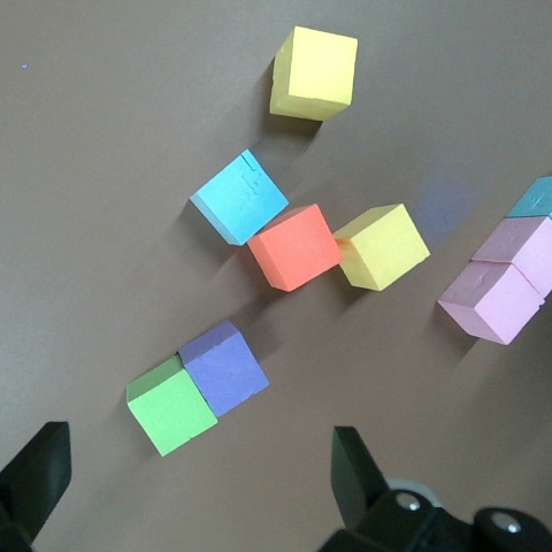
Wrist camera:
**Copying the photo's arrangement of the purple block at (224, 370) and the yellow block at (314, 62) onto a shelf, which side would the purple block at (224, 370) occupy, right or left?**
Left

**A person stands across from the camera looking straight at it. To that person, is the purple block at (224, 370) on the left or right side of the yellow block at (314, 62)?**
Right

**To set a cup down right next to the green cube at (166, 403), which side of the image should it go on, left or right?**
Left

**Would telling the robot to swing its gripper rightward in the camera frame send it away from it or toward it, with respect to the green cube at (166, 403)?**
Away from it

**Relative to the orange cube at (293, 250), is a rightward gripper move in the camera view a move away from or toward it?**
Toward

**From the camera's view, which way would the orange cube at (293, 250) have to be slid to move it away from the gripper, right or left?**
Right

